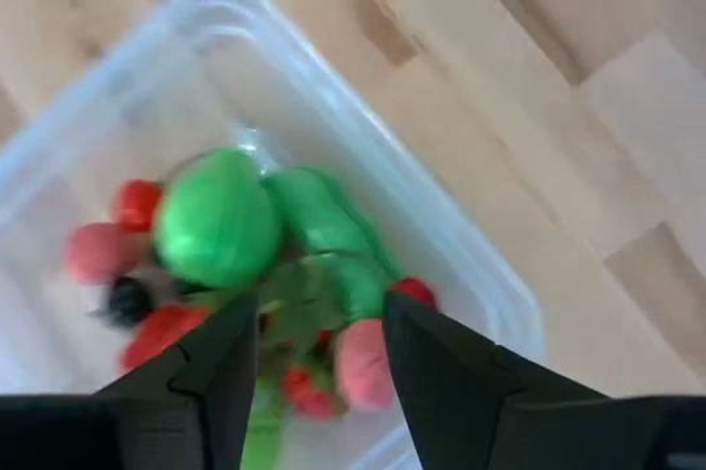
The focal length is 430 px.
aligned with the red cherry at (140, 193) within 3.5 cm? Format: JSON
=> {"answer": false}
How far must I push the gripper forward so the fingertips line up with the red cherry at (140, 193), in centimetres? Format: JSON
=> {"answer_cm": 7.2}
